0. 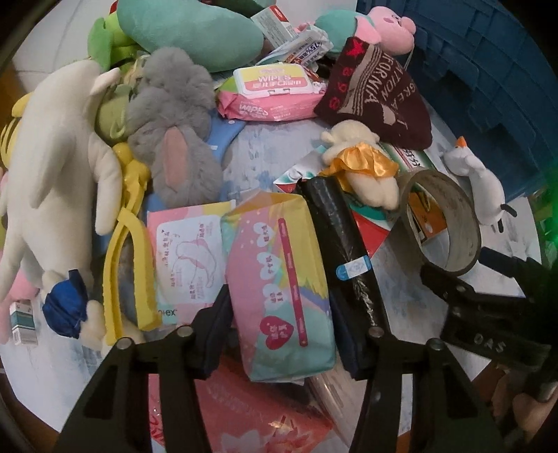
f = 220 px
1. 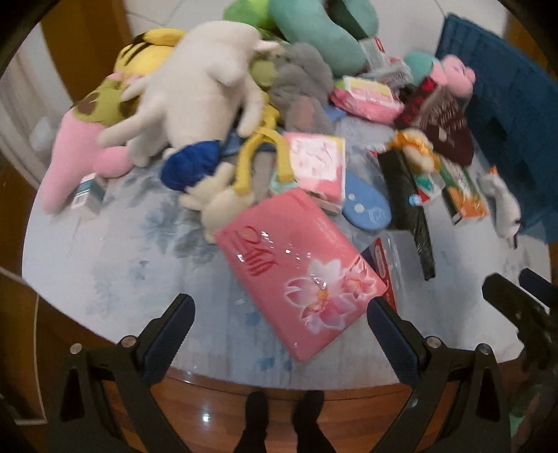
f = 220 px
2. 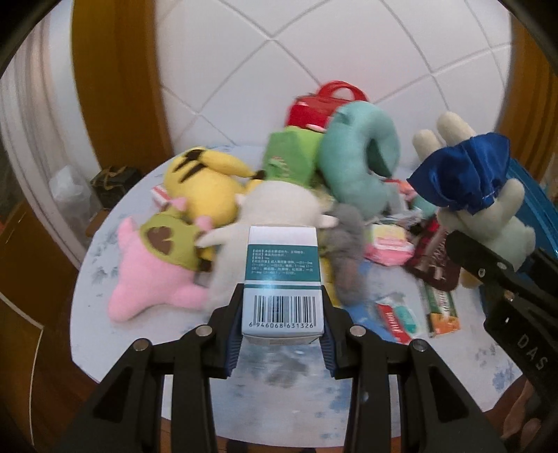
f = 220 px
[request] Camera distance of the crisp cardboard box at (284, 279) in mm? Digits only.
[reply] 95
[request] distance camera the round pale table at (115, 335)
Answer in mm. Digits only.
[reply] 304
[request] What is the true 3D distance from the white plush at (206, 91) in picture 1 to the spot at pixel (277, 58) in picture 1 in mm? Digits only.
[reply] 164
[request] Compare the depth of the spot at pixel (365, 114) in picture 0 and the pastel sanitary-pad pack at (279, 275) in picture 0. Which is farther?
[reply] spot at pixel (365, 114) in picture 0
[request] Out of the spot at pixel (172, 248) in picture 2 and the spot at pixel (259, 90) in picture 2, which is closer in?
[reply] spot at pixel (172, 248) in picture 2
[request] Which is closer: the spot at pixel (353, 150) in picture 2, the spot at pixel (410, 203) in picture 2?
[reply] spot at pixel (353, 150) in picture 2
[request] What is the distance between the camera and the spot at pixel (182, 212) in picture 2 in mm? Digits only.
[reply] 377
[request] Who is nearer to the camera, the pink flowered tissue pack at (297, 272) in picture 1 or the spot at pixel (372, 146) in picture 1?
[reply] pink flowered tissue pack at (297, 272) in picture 1
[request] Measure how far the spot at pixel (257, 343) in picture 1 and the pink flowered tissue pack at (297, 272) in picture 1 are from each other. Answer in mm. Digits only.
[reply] 86
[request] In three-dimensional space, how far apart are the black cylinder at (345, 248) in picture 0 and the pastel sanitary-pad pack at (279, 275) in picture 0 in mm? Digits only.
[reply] 61
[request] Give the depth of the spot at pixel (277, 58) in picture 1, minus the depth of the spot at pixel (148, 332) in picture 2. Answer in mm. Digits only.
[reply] -69
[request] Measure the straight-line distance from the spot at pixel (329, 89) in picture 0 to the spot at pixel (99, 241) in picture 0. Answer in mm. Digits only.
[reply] 298
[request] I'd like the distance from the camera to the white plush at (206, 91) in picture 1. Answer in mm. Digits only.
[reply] 180
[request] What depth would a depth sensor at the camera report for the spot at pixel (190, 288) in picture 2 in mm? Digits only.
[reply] 348
